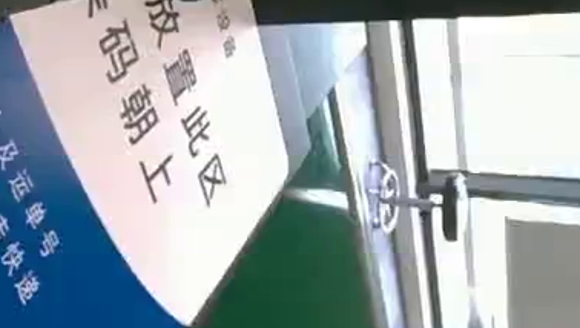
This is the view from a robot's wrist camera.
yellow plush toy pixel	No yellow plush toy in view.
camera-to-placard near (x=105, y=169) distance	30cm.
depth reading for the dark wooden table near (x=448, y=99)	Not in frame.
